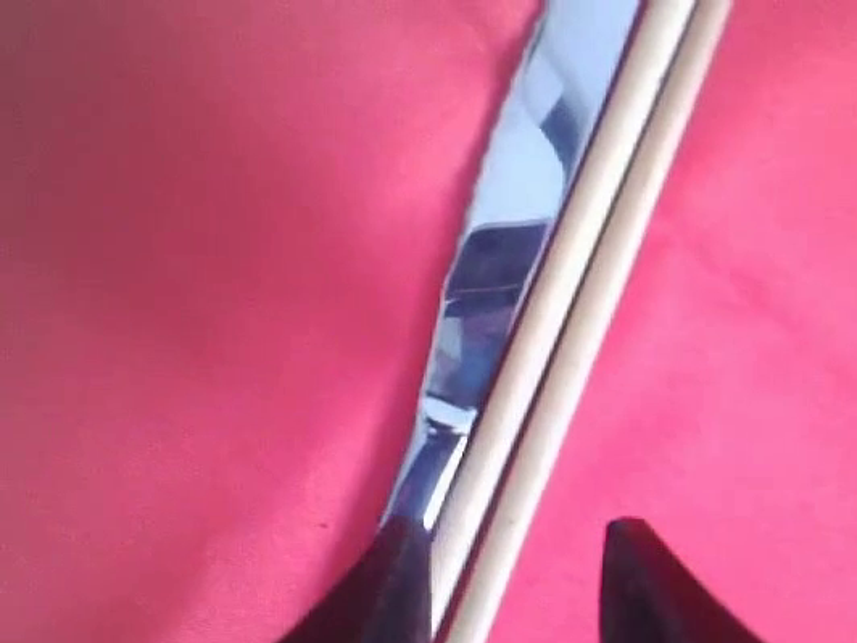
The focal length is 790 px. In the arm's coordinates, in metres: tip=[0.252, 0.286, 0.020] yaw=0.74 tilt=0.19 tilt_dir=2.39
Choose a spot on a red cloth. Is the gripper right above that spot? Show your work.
Red cloth: pixel (237, 178)
Spot straight below the gripper: (520, 509)
Gap right in the image ≈ -0.053 m
Gap up in the image ≈ 0.061 m
Image right, in the arm's axes = (cos(yaw), sin(yaw)) = (cos(0.74), sin(0.74)) = (0.738, 0.674)
Image up, in the arm's axes = (-sin(yaw), cos(yaw)) = (-0.674, 0.738)
Move = gap right * image right + gap up * image up = -0.053 * (0.738, 0.674) + 0.061 * (-0.674, 0.738) = (-0.080, 0.009) m
New position = tip + move = (0.252, 0.286) + (-0.080, 0.009) = (0.172, 0.295) m
Distance to move = sqrt((-0.080)^2 + 0.009^2) = 0.081 m
Lined up (within 0.02 m)? 0.081 >= 0.02, so no
